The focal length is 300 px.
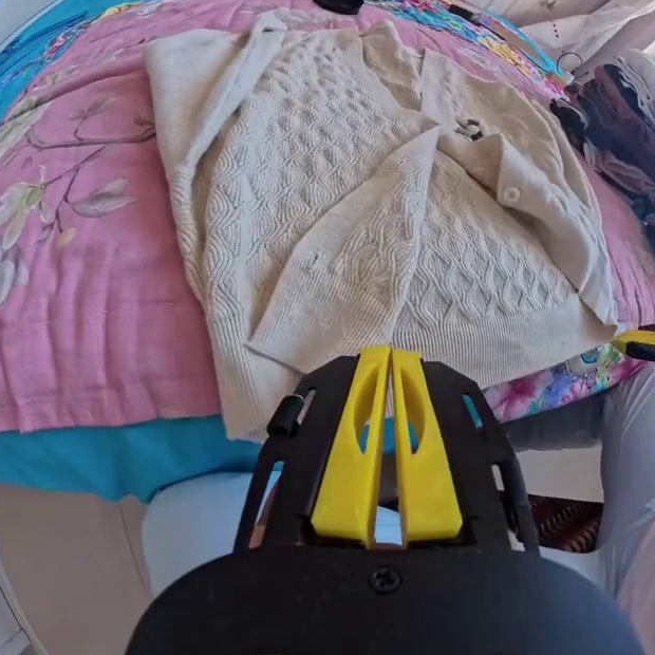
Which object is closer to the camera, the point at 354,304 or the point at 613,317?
the point at 354,304

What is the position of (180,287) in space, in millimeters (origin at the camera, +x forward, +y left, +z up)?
(180, 94, 25)

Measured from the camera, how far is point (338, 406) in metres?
0.090

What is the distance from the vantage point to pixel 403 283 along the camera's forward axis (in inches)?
7.56

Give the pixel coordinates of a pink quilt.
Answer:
(55,294)

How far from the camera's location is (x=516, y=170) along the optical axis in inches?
9.34

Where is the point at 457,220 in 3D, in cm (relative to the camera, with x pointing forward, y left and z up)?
(22.8, -10.8, 9.4)

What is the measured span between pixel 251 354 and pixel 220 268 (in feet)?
0.172

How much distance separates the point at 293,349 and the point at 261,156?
146 millimetres

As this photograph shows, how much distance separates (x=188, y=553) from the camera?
14.3 cm

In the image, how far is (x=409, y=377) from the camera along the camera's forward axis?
100 millimetres

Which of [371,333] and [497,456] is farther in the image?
[371,333]

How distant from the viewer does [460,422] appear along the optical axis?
0.254 feet

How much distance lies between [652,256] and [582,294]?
0.463 metres

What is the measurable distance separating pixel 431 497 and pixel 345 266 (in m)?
0.157

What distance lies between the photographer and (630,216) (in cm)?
40.2

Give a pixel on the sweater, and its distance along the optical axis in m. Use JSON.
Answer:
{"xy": [382, 209], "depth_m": 0.200}

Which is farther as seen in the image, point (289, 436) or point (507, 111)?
point (507, 111)

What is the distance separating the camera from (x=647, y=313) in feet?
1.013
